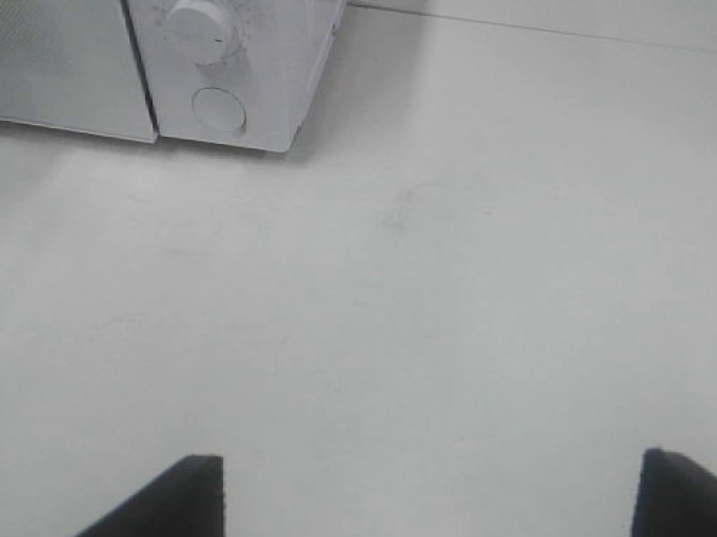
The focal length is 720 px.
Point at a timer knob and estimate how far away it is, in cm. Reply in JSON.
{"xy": [202, 28], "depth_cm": 42.5}
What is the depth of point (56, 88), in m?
0.491
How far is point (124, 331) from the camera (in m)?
0.424
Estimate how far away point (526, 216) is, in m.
0.518
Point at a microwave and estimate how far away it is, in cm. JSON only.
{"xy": [202, 71], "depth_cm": 46.7}
